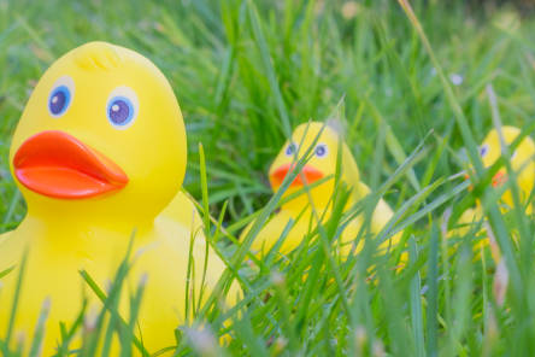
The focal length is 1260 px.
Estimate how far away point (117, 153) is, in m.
0.39
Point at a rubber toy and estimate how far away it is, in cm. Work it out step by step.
Pixel: (94, 209)
Edge pixels: (53, 353), (133, 52)
Span in the image = sqrt((133 - 53)^2 + (353 - 52)^2) = 311 px
Real span ≈ 9.8 cm
Depth = focal length * real span / span in the image = 1260 * 9.8 / 311 = 39.7 cm
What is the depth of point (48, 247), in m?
0.40
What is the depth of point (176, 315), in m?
0.39
